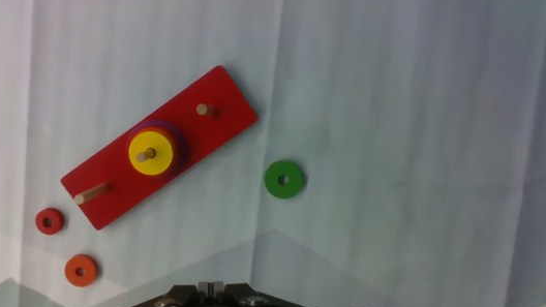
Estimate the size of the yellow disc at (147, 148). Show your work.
Real size ≈ 3.7 cm
Endpoints: (135, 136), (167, 168)
Size in pixels = √((167 - 135)² + (168 - 136)²) = 45 px
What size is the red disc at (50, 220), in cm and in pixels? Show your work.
Real size ≈ 2.6 cm
Endpoints: (37, 227), (62, 215)
Size in pixels = √((62 - 37)² + (227 - 215)²) = 28 px
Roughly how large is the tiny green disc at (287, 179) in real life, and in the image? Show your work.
Real size ≈ 3.4 cm
Endpoints: (265, 179), (303, 179)
Size in pixels = 303 - 265 = 38 px
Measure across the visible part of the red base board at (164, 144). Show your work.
Real size ≈ 17.6 cm
Endpoints: (79, 206), (239, 91)
Size in pixels = √((239 - 79)² + (206 - 91)²) = 197 px
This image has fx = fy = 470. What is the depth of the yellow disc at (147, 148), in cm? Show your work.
Depth = focal length · real size / size in pixels = 470 · 3.7 / 45 = 38.6 cm
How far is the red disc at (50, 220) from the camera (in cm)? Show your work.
Depth = focal length · real size / size in pixels = 470 · 2.6 / 28 = 43.6 cm
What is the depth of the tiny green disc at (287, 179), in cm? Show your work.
Depth = focal length · real size / size in pixels = 470 · 3.4 / 38 = 42.1 cm
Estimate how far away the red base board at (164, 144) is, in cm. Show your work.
Depth = focal length · real size / size in pixels = 470 · 17.6 / 197 = 42.0 cm
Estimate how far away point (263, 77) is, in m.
0.407
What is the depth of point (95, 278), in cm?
44.0
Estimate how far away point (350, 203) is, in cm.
41.5
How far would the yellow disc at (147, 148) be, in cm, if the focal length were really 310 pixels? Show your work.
Depth = focal length · real size / size in pixels = 310 · 3.7 / 45 = 25.5 cm
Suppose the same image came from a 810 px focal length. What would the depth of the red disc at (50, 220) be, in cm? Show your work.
Depth = focal length · real size / size in pixels = 810 · 2.6 / 28 = 75.2 cm
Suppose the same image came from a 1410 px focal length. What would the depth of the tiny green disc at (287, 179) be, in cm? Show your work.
Depth = focal length · real size / size in pixels = 1410 · 3.4 / 38 = 126.2 cm
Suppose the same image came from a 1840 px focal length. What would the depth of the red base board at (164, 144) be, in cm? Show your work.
Depth = focal length · real size / size in pixels = 1840 · 17.6 / 197 = 164.4 cm
